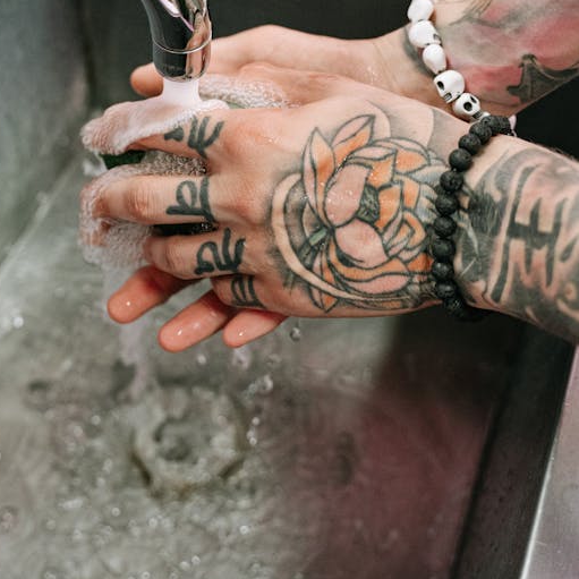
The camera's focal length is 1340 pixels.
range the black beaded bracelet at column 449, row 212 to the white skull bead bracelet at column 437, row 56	10.8 centimeters.
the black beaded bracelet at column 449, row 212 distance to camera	54.5 centimeters.
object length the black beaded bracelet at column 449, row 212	8.1 centimeters.
